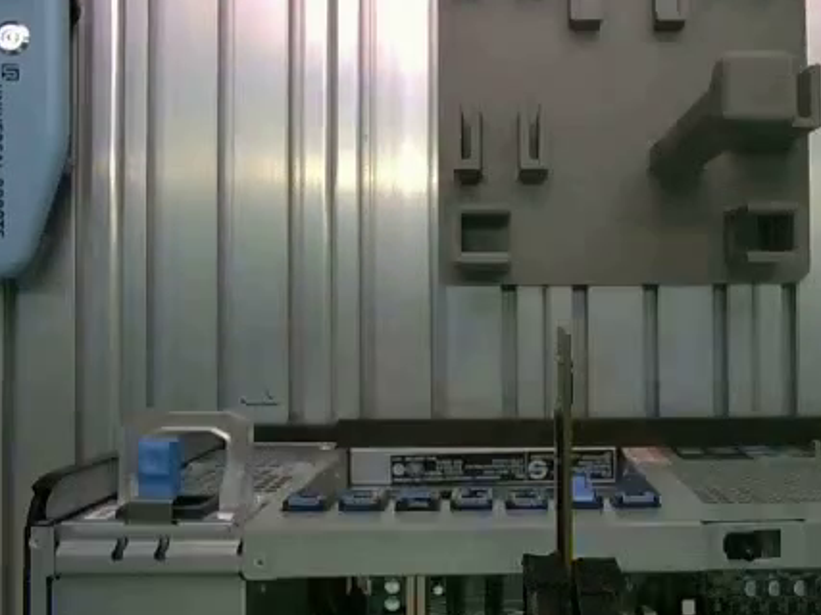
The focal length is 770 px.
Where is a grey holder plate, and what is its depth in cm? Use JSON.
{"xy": [610, 27], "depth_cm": 42.6}
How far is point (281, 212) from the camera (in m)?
0.427
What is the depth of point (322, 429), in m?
0.417
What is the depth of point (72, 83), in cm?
42.2
